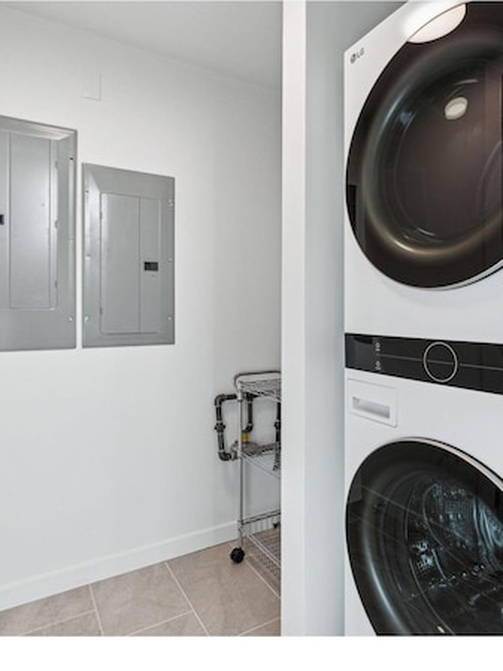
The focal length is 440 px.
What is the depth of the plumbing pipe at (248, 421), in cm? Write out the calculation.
Edges: (250, 393), (247, 444)
Physical size ≈ 27.3 cm
Size in the image = √((250 − 247)² + (444 − 393)²) = 51 px
Depth = focal length × physical size / size in the image = 440 × 27.3 / 51 = 235.5 cm
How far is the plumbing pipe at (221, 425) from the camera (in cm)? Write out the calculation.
Edges: (225, 393), (225, 461)
Physical size ≈ 36.2 cm
Size in the image = 461 − 393 = 68 px
Depth = focal length × physical size / size in the image = 440 × 36.2 / 68 = 234.2 cm
